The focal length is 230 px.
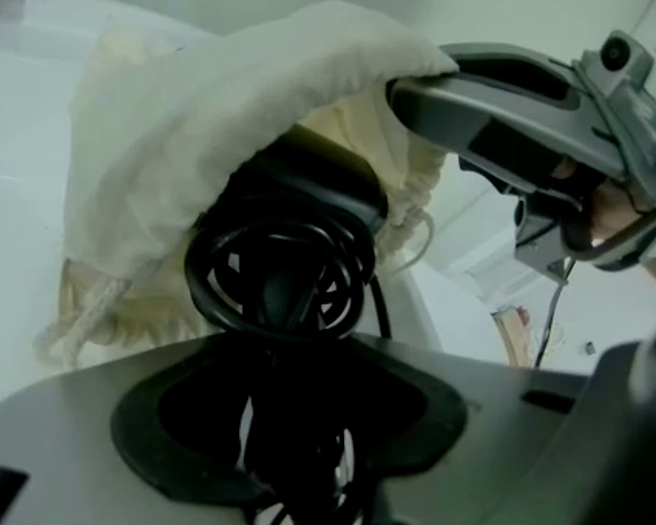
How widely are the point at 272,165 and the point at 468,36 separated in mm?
579

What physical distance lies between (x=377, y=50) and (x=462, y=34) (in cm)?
54.1

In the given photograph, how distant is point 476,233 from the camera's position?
35.26 inches

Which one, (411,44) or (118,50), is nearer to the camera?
(411,44)

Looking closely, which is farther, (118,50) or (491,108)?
(118,50)

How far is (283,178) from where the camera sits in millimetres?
100

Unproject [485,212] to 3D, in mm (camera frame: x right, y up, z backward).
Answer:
(644, 178, -867)

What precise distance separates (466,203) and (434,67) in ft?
3.25

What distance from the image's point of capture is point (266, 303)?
0.09 metres

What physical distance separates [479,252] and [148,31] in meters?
1.16

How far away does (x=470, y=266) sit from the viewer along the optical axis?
3.407 feet

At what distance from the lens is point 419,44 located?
0.06 metres

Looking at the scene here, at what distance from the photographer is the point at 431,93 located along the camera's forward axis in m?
0.07

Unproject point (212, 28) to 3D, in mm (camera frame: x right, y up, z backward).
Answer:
(-172, 366, -223)

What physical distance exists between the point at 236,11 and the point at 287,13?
8.4cm

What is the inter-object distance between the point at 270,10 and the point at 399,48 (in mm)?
374

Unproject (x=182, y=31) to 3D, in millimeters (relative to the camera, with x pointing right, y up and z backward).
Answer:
(-148, 243, -142)

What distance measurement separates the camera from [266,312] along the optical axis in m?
0.09

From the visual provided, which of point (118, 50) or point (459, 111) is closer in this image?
point (459, 111)

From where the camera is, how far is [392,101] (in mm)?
83

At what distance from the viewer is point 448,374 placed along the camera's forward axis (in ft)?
0.21
